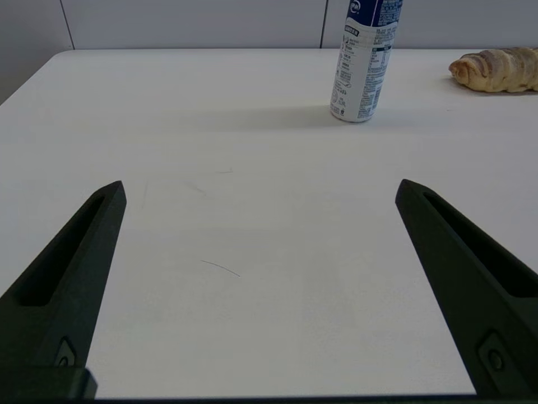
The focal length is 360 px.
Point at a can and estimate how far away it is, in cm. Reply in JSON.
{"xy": [362, 62], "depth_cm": 35.2}
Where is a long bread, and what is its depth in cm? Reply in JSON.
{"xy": [518, 69], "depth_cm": 43.5}
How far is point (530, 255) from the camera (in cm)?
25.3
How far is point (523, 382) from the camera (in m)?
0.07
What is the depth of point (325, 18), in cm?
55.8
